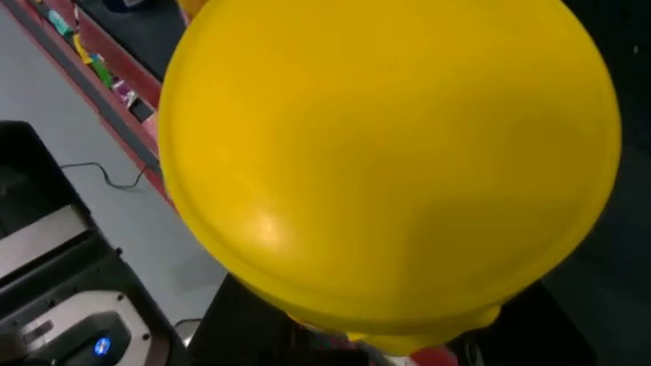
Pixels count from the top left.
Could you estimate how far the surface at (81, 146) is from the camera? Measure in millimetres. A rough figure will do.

The camera sees the surface at (81, 146) at a depth of 1536 mm.

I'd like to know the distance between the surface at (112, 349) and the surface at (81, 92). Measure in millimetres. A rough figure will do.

In the real scene, the surface at (112, 349) and the surface at (81, 92) are separated by 1519 mm, point to point.

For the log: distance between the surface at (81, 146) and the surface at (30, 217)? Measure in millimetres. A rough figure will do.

The vector from the surface at (81, 146) to the surface at (30, 217) has a length of 1214 mm.

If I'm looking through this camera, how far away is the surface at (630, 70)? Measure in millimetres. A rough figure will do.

The camera depth at the surface at (630, 70) is 351 mm.

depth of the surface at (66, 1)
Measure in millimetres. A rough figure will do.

From the viewpoint of this photo, the surface at (66, 1) is 563 mm away.

